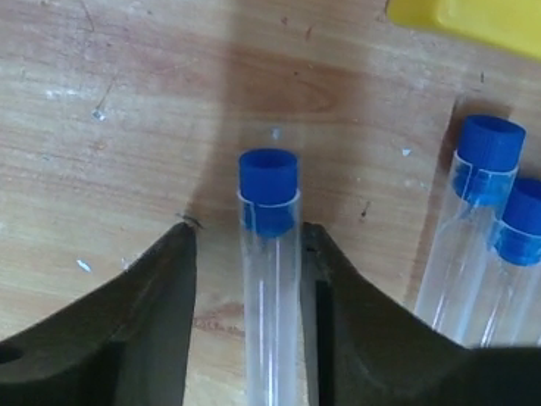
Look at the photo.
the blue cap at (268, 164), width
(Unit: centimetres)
I'd say 1.2 centimetres.
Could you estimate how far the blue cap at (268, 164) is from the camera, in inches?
Roughly 5.4 inches from the viewpoint.
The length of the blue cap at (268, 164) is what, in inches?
0.8 inches end to end.
